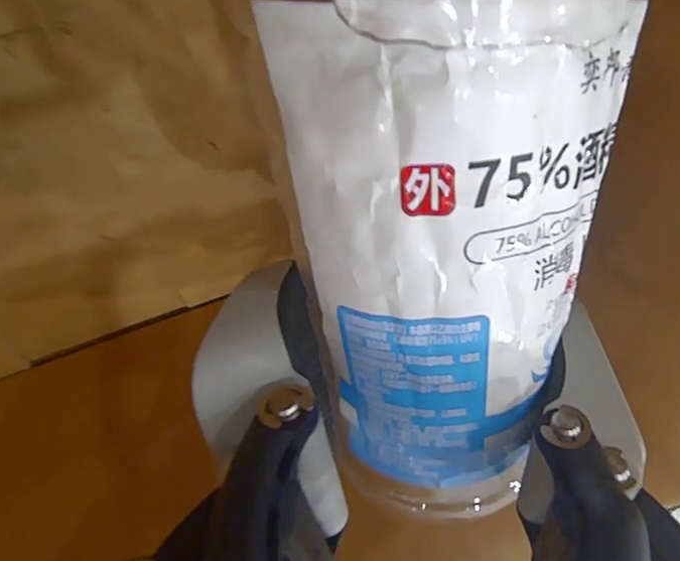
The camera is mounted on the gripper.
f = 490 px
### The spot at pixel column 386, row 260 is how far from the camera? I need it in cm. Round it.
~8 centimeters.

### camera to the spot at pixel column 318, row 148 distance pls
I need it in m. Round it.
~0.07 meters.

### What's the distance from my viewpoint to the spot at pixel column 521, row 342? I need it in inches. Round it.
~3 inches.

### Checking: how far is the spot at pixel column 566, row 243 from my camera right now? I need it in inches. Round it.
~3 inches.

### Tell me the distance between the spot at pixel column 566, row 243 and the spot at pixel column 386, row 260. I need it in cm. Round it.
~3 centimeters.

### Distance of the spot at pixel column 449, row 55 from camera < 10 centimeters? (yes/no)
Yes.

